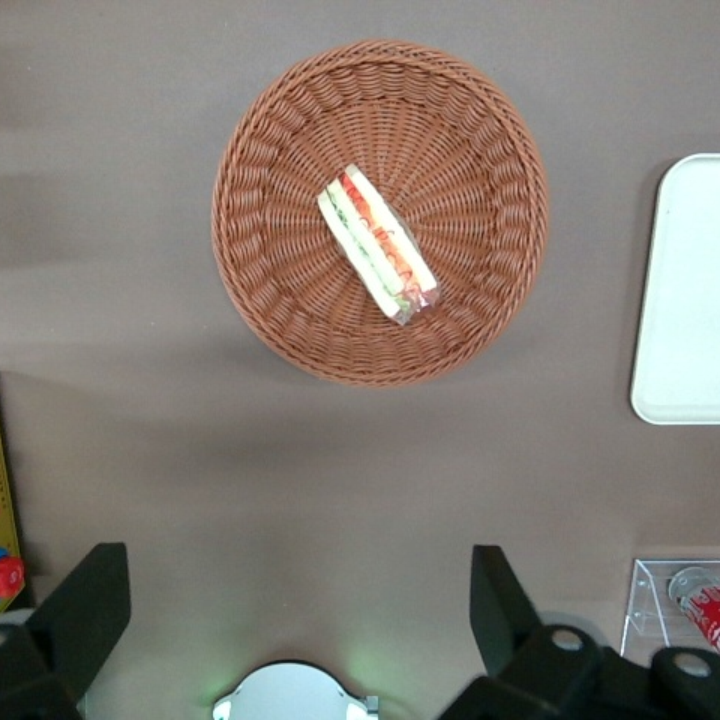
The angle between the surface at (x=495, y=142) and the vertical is 26°.
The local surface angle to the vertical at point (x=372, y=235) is 49°.
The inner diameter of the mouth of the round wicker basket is 274 mm.
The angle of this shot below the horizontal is 75°.
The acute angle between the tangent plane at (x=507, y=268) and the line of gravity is 28°.
